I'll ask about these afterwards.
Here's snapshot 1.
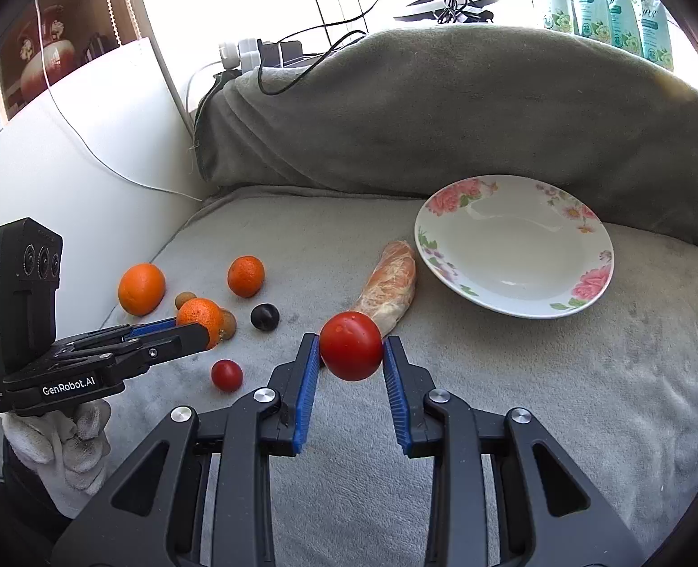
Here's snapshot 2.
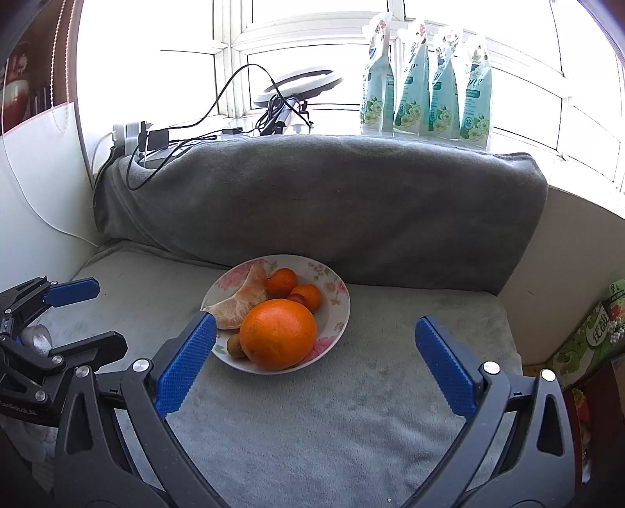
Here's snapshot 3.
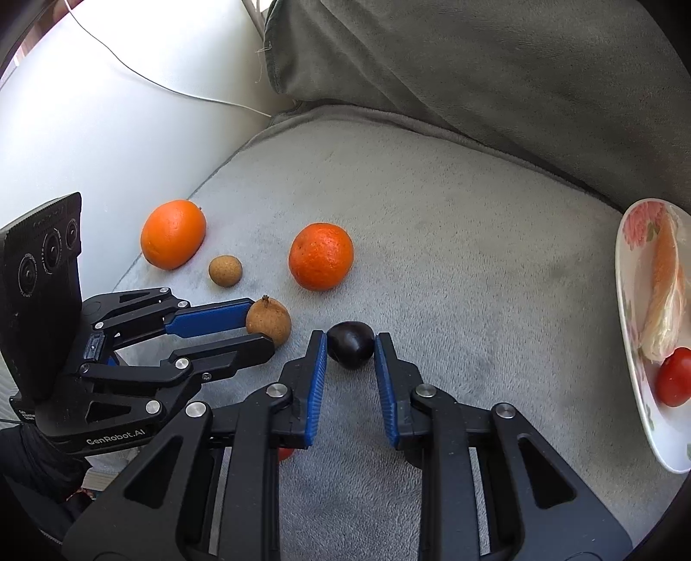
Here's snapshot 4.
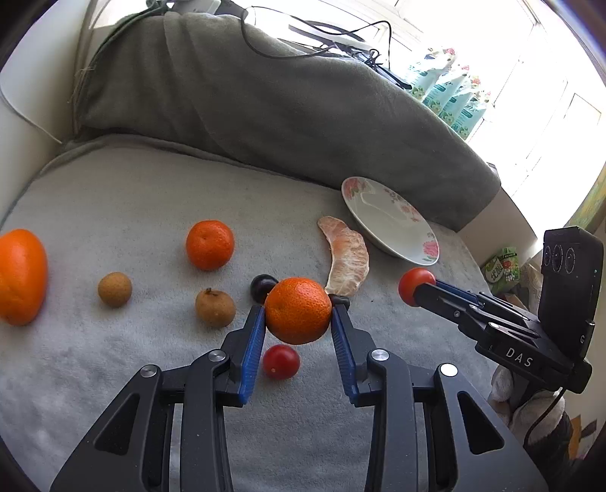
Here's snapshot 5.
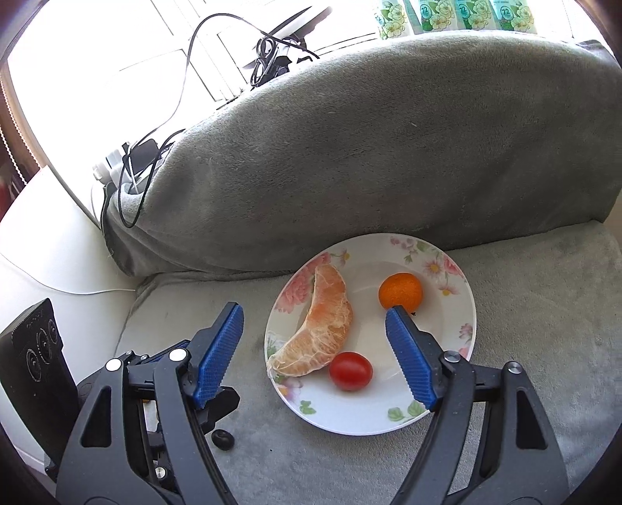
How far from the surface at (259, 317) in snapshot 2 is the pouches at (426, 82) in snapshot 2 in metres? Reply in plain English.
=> The distance is about 0.414 m.
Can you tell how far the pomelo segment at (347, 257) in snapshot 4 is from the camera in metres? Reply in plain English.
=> It's roughly 0.232 m from the lens.
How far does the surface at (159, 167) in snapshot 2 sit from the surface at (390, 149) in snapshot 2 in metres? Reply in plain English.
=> roughly 0.298 m
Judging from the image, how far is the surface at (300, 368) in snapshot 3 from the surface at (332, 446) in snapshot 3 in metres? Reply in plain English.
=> Approximately 0.054 m.
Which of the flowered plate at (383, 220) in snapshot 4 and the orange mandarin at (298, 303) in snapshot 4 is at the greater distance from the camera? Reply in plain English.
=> Looks like the flowered plate.
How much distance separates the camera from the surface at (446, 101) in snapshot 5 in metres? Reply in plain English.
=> It's 0.114 m away.
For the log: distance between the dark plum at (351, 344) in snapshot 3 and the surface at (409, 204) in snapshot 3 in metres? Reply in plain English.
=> Just about 0.112 m.
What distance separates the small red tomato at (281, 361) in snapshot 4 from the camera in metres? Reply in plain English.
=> It's roughly 0.137 m from the lens.
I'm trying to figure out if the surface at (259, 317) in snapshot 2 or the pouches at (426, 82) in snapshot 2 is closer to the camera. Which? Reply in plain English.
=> Going with the surface at (259, 317) in snapshot 2.
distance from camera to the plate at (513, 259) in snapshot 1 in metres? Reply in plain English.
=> The plate at (513, 259) in snapshot 1 sits about 0.203 m away.
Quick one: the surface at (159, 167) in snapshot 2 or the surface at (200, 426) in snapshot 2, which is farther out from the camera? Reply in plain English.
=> My answer is the surface at (159, 167) in snapshot 2.
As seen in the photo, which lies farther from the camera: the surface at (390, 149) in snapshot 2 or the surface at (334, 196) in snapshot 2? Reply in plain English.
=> It's the surface at (334, 196) in snapshot 2.
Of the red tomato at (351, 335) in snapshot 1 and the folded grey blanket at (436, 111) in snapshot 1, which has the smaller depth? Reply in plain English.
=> The red tomato, by the look of it.
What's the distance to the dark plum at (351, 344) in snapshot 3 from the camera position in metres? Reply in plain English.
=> Around 0.117 m.
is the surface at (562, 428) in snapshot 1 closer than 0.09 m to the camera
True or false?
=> False.
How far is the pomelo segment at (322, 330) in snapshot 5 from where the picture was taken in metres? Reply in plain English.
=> Depth: 0.184 m.
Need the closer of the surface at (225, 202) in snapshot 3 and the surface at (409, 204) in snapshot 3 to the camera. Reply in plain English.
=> The surface at (409, 204) in snapshot 3 sits closer.
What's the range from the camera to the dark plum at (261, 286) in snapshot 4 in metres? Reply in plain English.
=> Somewhere near 0.176 m.
